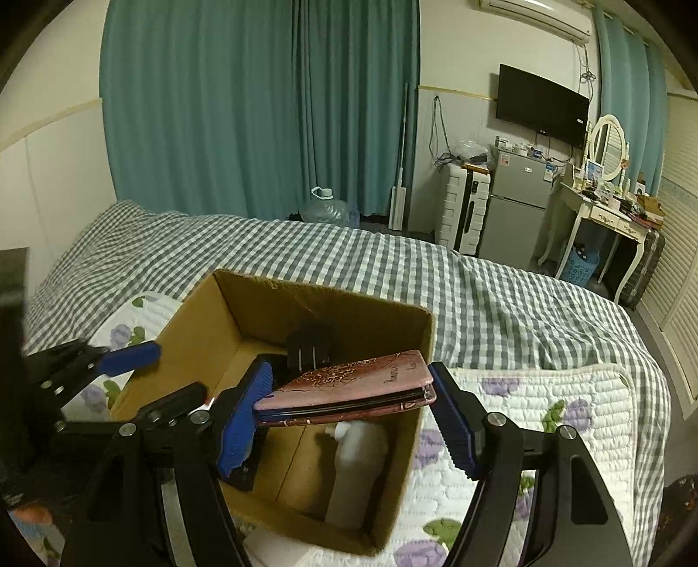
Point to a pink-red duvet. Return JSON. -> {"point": null}
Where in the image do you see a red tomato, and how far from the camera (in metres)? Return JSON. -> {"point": null, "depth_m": null}
Find a patterned case and give the pixel. Return JSON. -> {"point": [349, 385]}
Depth-wise, the surface at (286, 172) or the surface at (244, 95): which comes first? Return JSON. -> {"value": "surface at (244, 95)"}
Locate the open cardboard box with one point. Return JSON. -> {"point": [405, 470]}
What's the spatial distance between the surface at (346, 61) and the surface at (525, 240) in metres? Return JSON. -> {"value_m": 1.828}
